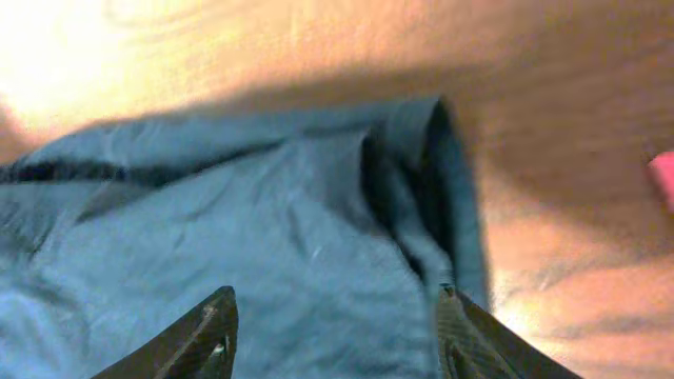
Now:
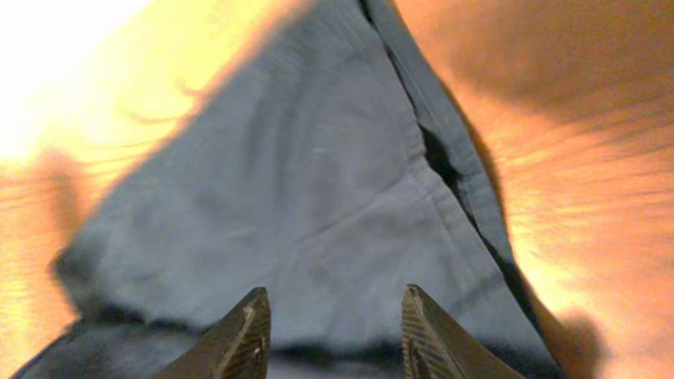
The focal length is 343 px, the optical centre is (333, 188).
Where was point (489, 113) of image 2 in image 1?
[378, 49]
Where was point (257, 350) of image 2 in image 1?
on the gripper
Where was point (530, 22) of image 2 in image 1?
out of view
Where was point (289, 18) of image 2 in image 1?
out of view
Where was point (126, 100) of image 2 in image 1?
[57, 26]
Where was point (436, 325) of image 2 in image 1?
on the gripper
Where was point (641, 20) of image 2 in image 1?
out of view
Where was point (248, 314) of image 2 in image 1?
on the gripper
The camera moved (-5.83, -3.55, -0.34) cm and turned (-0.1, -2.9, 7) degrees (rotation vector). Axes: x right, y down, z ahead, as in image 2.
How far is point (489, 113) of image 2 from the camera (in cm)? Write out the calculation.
Match in image 1: (378, 49)
Lens distortion: small
Corrected for the turn = (378, 49) rotated by (0.1, 2.9, -7) degrees = (378, 42)
Parallax in x = 378 - 489 = -111 px
Pixels from centre = 378 - 333 = 45 px
Depth = (focal length × move right - pixels from centre × move ahead) / parallax = (343 × (-5.83) - 45 × (-0.34)) / (-111) = (-1999.69 - (-15.3)) / (-111) = -1984.39 / (-111) = 17.9 cm
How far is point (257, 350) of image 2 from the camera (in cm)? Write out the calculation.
Match in image 1: it moves with the camera, so can't triangulate
Estimated depth ≈ 8.3 cm
